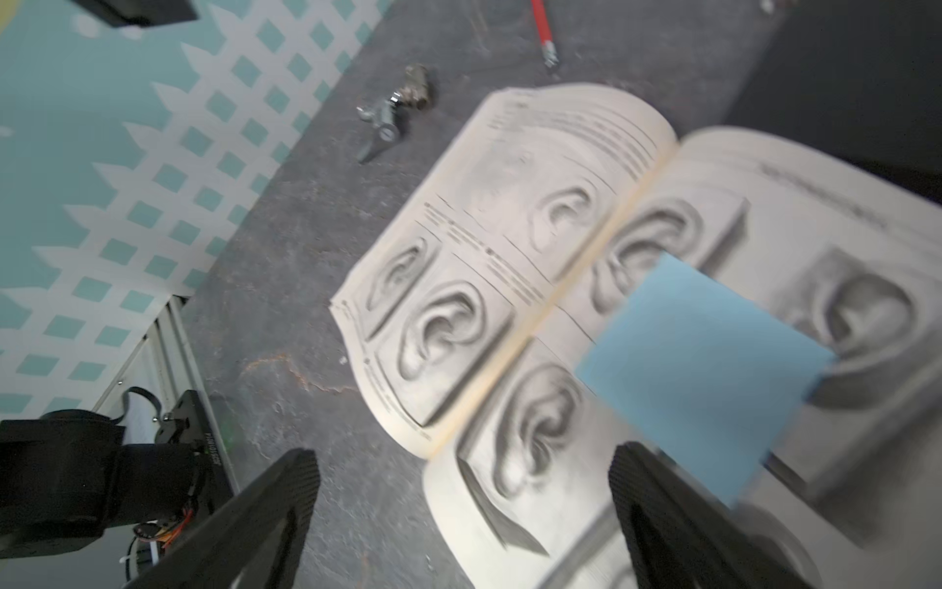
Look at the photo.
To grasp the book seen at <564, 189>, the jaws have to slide right.
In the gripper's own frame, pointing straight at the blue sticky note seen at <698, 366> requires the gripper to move down.
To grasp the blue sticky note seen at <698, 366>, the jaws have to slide right.
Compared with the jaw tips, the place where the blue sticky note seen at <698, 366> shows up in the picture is higher.
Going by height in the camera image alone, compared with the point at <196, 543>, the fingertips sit higher.
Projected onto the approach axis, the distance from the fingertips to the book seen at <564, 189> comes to 15.9 cm.
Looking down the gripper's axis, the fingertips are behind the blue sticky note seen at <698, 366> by 7.0 cm.
